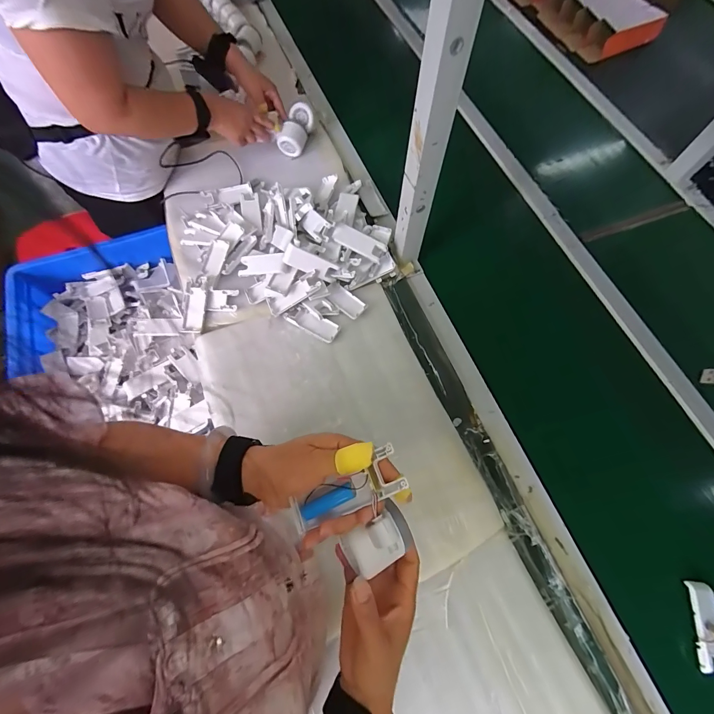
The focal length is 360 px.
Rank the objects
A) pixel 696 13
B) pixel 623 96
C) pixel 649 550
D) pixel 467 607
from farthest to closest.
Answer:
pixel 623 96 → pixel 696 13 → pixel 649 550 → pixel 467 607

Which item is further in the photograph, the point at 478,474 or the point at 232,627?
the point at 478,474

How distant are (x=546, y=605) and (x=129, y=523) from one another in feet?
1.810

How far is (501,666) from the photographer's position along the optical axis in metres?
0.478

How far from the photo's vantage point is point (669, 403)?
666 mm

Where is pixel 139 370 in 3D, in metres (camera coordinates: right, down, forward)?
(-0.424, 0.026, 0.695)

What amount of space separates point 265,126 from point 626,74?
1.274m

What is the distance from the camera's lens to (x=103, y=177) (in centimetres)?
71.8

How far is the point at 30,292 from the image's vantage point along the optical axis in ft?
2.537

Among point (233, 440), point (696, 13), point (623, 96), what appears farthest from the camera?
point (623, 96)

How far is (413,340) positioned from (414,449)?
19.5cm

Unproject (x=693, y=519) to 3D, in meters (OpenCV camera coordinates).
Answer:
(0.538, 0.259, 0.571)

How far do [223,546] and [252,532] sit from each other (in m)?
0.042

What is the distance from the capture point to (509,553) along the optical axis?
522mm

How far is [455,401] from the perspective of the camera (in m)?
0.617

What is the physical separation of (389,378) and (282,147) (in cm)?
58.3

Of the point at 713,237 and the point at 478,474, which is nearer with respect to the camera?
the point at 478,474

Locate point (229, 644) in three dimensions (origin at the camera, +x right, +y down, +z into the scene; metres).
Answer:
(-0.084, 0.189, 0.234)

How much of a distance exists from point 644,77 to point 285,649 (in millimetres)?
1784

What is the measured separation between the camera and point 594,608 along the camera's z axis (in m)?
0.500

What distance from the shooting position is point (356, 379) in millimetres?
636

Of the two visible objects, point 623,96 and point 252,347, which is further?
point 623,96

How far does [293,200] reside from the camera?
722 mm
